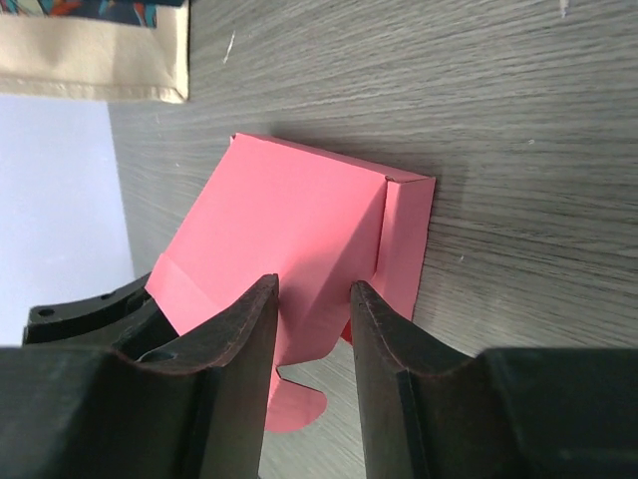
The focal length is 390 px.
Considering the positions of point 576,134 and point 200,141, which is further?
point 200,141

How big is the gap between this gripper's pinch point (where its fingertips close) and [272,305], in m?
0.03

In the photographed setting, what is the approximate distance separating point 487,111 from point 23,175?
0.69 meters

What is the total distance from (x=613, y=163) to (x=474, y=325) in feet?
0.24

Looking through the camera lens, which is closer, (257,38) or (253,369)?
(253,369)

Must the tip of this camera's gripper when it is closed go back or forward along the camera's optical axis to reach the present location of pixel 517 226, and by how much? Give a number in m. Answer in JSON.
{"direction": "back", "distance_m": 0.018}

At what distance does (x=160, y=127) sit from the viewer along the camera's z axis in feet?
1.34

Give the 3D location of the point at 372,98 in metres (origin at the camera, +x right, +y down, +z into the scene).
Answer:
(0.023, -0.062, 0.172)

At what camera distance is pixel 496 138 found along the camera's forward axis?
5.17 inches

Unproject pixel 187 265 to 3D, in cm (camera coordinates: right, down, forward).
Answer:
(-6.8, 1.4, 20.1)

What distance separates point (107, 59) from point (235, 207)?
19.6 cm

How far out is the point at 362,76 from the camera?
6.85 inches

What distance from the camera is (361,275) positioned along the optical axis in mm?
150

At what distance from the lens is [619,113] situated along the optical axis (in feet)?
0.34

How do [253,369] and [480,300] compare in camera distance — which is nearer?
[253,369]

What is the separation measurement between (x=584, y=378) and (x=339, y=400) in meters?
0.22

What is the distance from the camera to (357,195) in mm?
147

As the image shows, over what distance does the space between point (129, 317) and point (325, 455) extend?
157 mm

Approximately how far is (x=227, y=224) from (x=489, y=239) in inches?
4.68

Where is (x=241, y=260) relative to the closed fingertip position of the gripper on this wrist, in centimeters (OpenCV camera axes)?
(-3.2, -0.8, 2.5)

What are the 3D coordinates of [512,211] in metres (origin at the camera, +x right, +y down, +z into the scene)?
(0.065, -0.009, 0.131)

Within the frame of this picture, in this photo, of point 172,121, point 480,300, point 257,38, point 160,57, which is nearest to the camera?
point 480,300

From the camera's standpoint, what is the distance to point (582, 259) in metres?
0.12

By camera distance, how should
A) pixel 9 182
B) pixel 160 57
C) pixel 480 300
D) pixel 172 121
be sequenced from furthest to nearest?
pixel 9 182
pixel 172 121
pixel 160 57
pixel 480 300

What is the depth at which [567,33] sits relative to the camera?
0.360 feet

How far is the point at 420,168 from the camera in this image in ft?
0.52

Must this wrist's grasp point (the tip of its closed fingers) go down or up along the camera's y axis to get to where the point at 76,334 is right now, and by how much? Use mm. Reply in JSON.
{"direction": "down", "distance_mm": 36}
